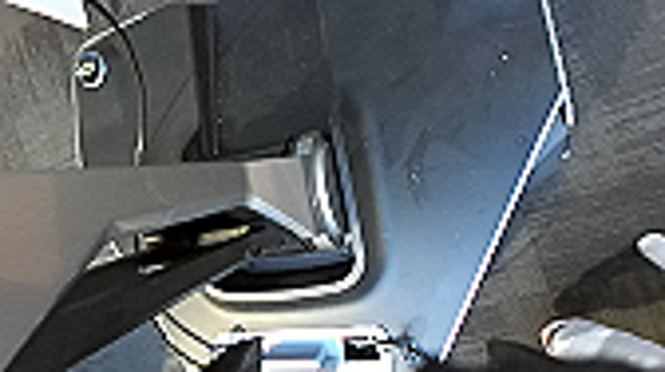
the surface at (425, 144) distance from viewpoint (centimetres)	38
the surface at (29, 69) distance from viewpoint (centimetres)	89
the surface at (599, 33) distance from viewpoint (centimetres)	55
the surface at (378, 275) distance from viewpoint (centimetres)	39
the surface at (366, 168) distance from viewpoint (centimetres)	41
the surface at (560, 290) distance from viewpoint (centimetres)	61
